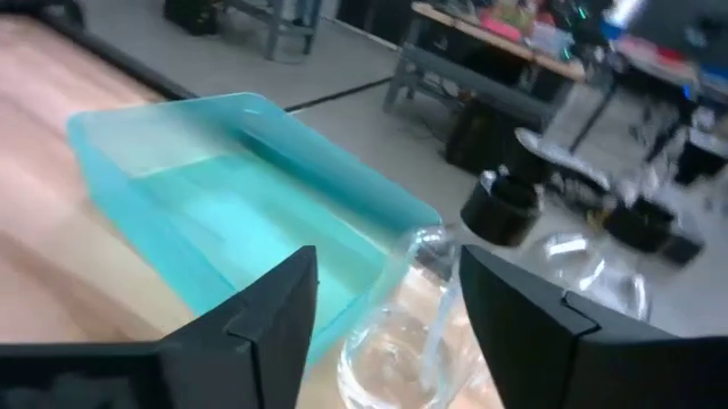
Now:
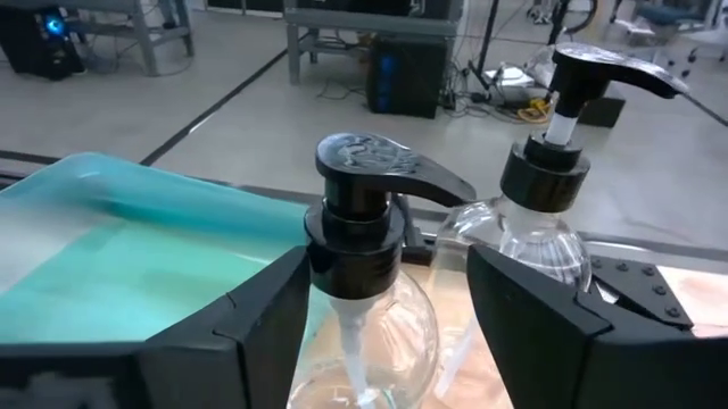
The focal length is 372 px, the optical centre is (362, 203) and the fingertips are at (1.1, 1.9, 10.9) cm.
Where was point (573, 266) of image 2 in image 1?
[636, 312]
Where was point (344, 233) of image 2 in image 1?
[499, 191]
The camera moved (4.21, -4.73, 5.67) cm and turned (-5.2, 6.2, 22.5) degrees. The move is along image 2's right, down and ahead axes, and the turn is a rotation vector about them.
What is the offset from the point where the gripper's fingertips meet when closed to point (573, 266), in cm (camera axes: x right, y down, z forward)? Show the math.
Match in image 1: (636, 312)
Lens distortion: small
With the camera's turn undone = (636, 312) rotated by (5.2, -6.2, -22.5) degrees = (589, 175)
Parallax in y = 175 - 266 = -91 px
Pixels from centre = 175 - 203 = -28 px
Depth = (focal length × move down - pixels from centre × move ahead) / parallax = (372 × (-4.73) - (-28) × 5.67) / (-91) = (-1759.56 - (-158.76)) / (-91) = -1600.8 / (-91) = 17.6 cm
Right of the camera = (x - centre x) × depth / focal length = (573 - 362) × 17.6 / 372 = 10.0 cm
Down from the camera = (y - centre y) × depth / focal length = (266 - 203) × 17.6 / 372 = 3.0 cm
From the fingertips = (right, down, depth) - fingertips = (10.0, 3.0, 17.6) - (1.1, 1.9, 10.9) = (8.9, 1.1, 6.7) cm
Between the fingers? no
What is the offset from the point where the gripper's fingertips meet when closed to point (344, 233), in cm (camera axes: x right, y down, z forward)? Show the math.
Match in image 1: (499, 191)
Lens distortion: small
With the camera's turn undone = (499, 191) rotated by (5.2, -6.2, -22.5) degrees = (436, 116)
Parallax in y = 116 - 233 = -117 px
Pixels from centre = 116 - 203 = -87 px
Depth = (focal length × move down - pixels from centre × move ahead) / parallax = (372 × (-4.73) - (-87) × 5.67) / (-117) = (-1759.56 - (-493.29)) / (-117) = -1266.27 / (-117) = 10.8 cm
Right of the camera = (x - centre x) × depth / focal length = (344 - 362) × 10.8 / 372 = -0.5 cm
Down from the camera = (y - centre y) × depth / focal length = (233 - 203) × 10.8 / 372 = 0.9 cm
From the fingertips = (right, down, depth) - fingertips = (-0.5, 0.9, 10.8) - (1.1, 1.9, 10.9) = (-1.6, -1.0, -0.1) cm
Between the fingers? yes
